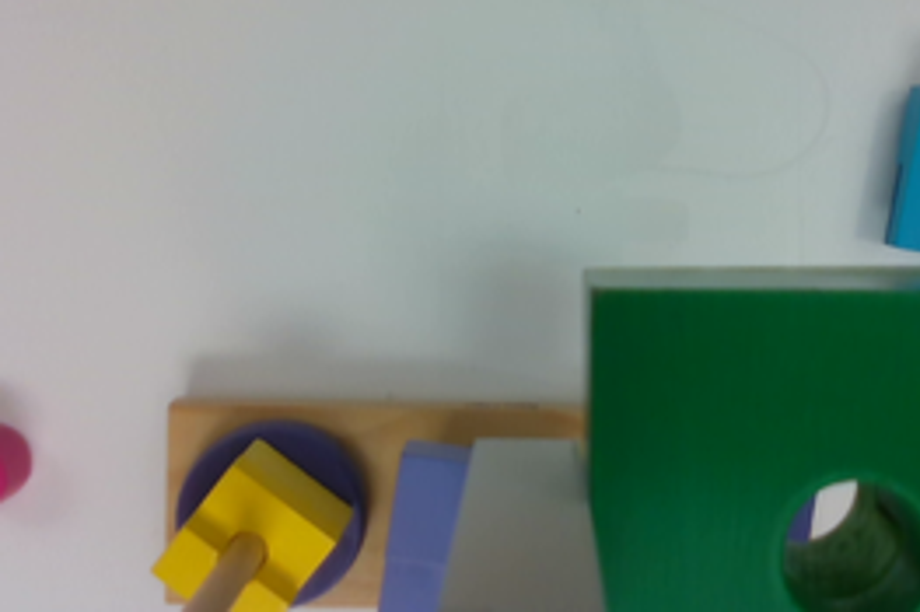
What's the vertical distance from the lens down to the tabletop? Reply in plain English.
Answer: It's 18.8 inches up.
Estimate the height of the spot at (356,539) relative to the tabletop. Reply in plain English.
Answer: Its height is 1.4 inches.
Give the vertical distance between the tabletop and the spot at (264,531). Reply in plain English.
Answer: It's 2.6 inches up.
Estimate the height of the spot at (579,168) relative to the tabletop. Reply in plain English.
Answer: Its height is 0.0 inches.
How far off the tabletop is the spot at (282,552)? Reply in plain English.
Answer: Its height is 2.6 inches.
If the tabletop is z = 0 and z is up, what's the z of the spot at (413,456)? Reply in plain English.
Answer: Its height is 3.5 inches.
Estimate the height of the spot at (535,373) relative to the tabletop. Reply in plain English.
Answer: Its height is 0.0 inches.
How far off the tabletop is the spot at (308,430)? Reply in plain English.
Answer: Its height is 1.2 inches.
